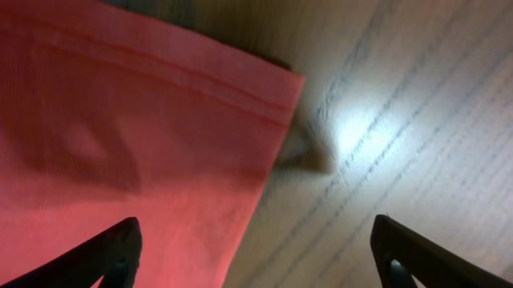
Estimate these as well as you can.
Operator: Would lining up on the red cloth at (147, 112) mean heading right?
(A) No
(B) Yes
Robot: A
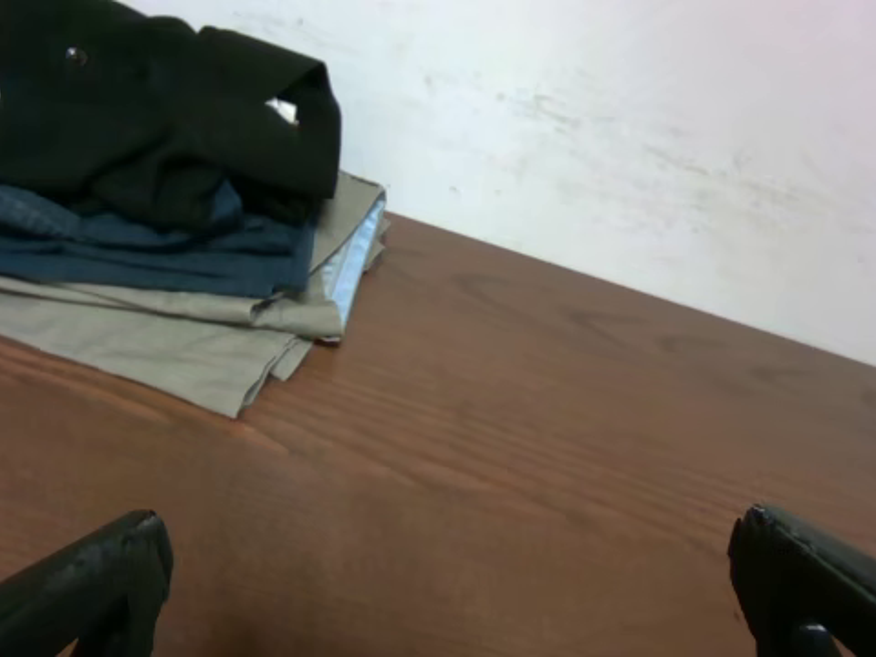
Operator: Would lining up on the cloth at (114, 115) mean heading right?
(A) No
(B) Yes
Robot: A
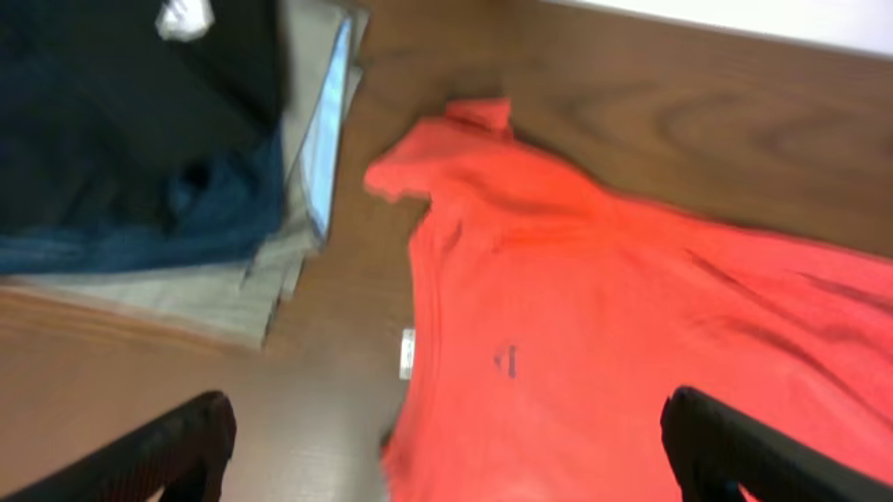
Operator: Would lining up on the red cloth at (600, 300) mean heading right?
(A) No
(B) Yes
Robot: B
